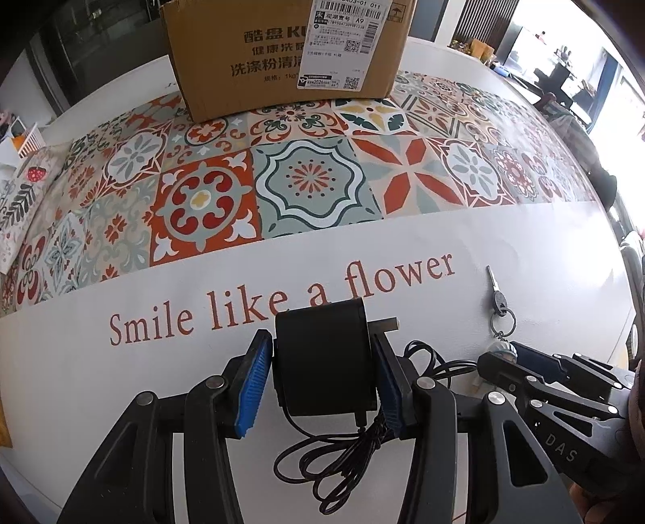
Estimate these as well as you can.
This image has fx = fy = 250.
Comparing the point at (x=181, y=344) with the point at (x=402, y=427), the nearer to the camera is the point at (x=402, y=427).
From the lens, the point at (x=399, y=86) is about 27 centimetres away.
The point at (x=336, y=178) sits 19 centimetres from the camera.
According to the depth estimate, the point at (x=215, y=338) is 15 centimetres from the camera.
